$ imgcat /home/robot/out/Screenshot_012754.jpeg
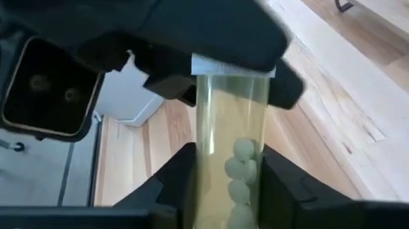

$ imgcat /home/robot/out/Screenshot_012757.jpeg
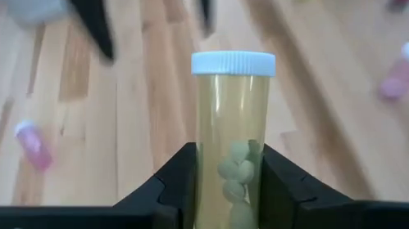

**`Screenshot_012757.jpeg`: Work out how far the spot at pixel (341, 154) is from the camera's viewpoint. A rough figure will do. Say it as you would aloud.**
Thirty centimetres.

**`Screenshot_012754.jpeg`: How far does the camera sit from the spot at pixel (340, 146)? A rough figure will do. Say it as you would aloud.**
Thirty centimetres.

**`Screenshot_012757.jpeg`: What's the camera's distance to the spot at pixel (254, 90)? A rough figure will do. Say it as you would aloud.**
Eight centimetres.

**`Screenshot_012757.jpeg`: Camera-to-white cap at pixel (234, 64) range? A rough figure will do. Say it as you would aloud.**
Eight centimetres.

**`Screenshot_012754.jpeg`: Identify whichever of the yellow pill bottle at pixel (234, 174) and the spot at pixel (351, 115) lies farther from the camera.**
The spot at pixel (351, 115).

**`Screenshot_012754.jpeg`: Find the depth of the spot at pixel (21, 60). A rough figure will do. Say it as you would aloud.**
Eleven centimetres.

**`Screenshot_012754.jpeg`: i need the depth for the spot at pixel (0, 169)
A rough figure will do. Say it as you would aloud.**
Three hundred seven centimetres.

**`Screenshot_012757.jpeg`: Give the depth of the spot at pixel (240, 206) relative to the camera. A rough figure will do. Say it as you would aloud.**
Eight centimetres.

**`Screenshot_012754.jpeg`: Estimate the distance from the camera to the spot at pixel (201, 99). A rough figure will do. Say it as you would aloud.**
Eight centimetres.

